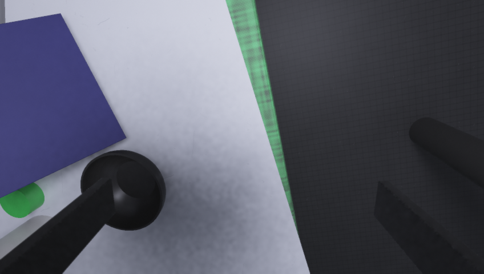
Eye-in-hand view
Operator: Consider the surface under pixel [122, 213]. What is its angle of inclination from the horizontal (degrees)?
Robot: about 59 degrees
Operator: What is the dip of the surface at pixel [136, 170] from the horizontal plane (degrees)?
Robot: about 0 degrees
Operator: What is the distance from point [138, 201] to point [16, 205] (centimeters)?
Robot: about 13.5 cm
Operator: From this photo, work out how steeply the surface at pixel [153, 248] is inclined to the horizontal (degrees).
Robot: about 0 degrees
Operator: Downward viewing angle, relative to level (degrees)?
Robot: about 72 degrees
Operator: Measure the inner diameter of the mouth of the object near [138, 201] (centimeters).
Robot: about 8.0 cm
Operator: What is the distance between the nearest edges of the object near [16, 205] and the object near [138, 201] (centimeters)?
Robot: about 7.7 cm
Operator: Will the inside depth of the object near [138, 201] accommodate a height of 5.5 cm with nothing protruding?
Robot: no
